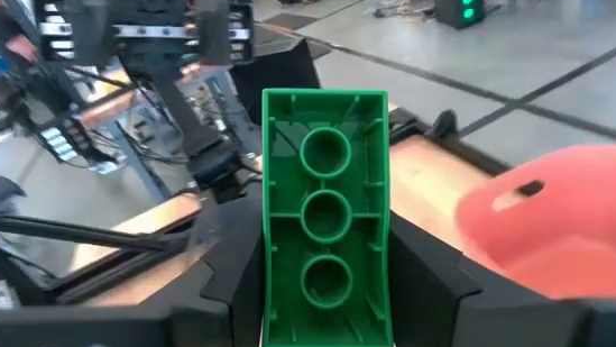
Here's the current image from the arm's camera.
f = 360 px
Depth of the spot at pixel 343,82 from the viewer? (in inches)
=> 119.8 inches
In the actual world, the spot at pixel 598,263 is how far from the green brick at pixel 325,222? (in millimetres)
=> 422 millimetres
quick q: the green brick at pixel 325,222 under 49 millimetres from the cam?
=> no
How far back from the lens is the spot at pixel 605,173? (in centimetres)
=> 36.3 centimetres
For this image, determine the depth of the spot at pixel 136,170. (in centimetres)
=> 178.5 centimetres
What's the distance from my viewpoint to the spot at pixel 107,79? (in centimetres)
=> 184.3 centimetres
